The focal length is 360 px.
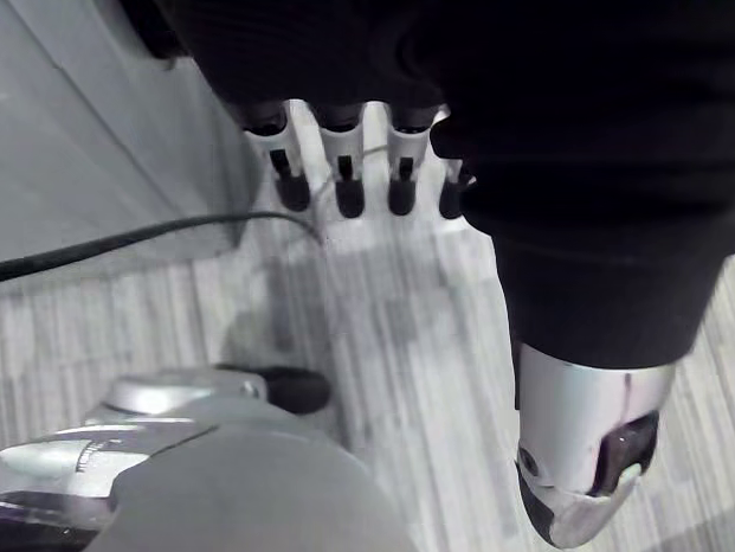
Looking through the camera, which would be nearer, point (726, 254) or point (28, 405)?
point (726, 254)

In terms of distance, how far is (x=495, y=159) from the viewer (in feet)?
0.20

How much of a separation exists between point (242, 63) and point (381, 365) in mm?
592

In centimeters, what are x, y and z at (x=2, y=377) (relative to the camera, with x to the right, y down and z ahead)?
(-53.7, 14.9, 52.9)

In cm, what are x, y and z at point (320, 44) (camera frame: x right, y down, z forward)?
(-0.9, -4.3, 6.9)

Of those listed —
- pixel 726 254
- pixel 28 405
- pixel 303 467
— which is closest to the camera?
pixel 726 254

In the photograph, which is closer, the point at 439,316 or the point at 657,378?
the point at 657,378

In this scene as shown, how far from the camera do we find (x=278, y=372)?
593 millimetres

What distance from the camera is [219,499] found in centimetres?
17.1

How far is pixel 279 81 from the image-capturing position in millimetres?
84

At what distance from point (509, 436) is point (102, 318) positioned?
722 mm

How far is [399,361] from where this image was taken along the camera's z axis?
0.64 m

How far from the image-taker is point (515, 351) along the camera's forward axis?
106 millimetres

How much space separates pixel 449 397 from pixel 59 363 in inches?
24.71

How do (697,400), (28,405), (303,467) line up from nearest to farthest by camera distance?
1. (303,467)
2. (28,405)
3. (697,400)

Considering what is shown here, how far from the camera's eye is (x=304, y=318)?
619 mm

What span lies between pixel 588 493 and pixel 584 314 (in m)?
0.06

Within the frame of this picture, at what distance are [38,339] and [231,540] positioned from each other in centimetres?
59.7

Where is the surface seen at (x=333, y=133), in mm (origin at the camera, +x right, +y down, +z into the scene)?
(-13, -55, 141)

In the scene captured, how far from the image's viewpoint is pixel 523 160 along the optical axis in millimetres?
61

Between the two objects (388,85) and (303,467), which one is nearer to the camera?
(388,85)

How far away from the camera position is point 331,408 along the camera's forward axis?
1.962 feet

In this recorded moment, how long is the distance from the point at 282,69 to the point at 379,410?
1.981 feet
